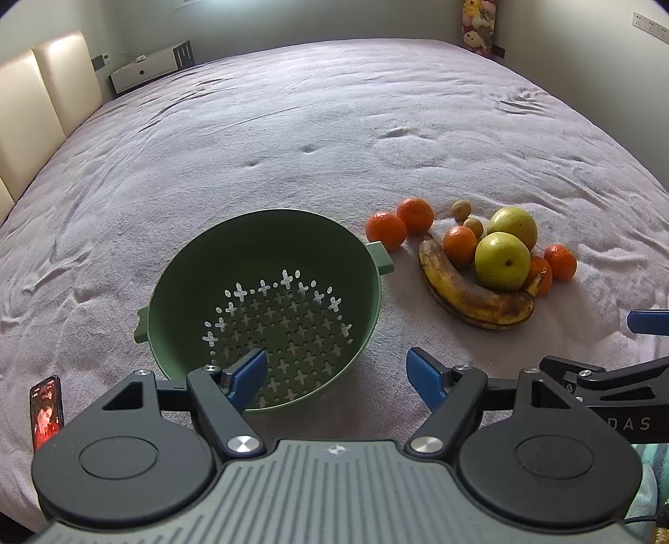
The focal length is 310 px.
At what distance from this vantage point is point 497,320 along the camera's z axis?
0.272 metres

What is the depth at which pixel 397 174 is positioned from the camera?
0.451 metres

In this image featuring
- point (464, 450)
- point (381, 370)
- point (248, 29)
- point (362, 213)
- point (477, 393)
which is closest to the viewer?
point (464, 450)

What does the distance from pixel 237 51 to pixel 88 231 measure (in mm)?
1928

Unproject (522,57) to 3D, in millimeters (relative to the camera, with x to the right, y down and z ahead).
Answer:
(1328, -1583, 1491)

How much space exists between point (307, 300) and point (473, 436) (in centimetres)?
27.7

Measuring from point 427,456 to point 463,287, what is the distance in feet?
0.848

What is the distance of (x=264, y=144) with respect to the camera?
0.546 meters

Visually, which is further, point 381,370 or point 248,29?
point 248,29

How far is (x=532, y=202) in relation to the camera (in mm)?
401

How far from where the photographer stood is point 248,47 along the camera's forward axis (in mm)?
1644

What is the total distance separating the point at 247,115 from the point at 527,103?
31.13 inches

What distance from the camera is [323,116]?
60.2 cm

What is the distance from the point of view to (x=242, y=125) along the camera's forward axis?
2.026ft

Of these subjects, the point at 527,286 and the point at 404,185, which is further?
the point at 404,185

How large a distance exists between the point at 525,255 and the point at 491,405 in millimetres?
247

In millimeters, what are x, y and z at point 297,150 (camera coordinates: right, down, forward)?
(-69, -230, 519)

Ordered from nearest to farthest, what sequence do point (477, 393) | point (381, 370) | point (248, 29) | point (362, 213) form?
point (477, 393), point (381, 370), point (362, 213), point (248, 29)

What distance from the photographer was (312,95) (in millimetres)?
695

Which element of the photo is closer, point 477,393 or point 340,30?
point 477,393

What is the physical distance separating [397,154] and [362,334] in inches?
13.88

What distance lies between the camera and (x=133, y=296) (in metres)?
0.343

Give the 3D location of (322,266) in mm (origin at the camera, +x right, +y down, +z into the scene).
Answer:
(-14, -14, 315)
